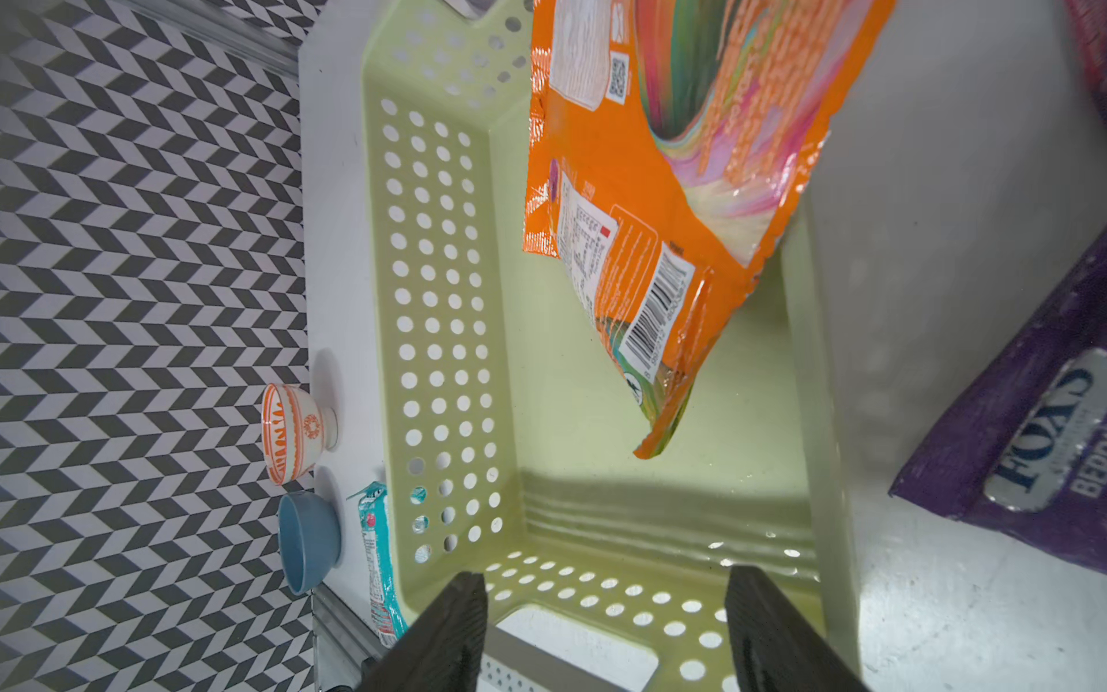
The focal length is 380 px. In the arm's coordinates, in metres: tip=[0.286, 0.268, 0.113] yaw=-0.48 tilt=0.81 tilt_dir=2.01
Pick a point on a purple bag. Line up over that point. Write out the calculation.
Purple bag: pixel (1005, 469)
Where the gripper would land: (723, 483)
Offset right in the picture ≈ 0.085 m
Offset up in the picture ≈ 0.022 m
Picture right, in the arm's axes = (cos(yaw), sin(yaw)) = (cos(-0.48), sin(-0.48)) = (0.887, -0.462)
Picture up, in the arm's axes = (-sin(yaw), cos(yaw)) = (0.462, 0.887)
Move = offset right × picture right + offset up × picture up = 0.085 × (0.887, -0.462) + 0.022 × (0.462, 0.887) = (0.086, -0.020) m
Target = tip + move = (0.286, 0.268) + (0.086, -0.020) = (0.372, 0.248) m
Distance to move = √(0.086² + (-0.020)²) = 0.088 m
Already lined up (within 0.02 m)? 0.088 ≥ 0.02, so no
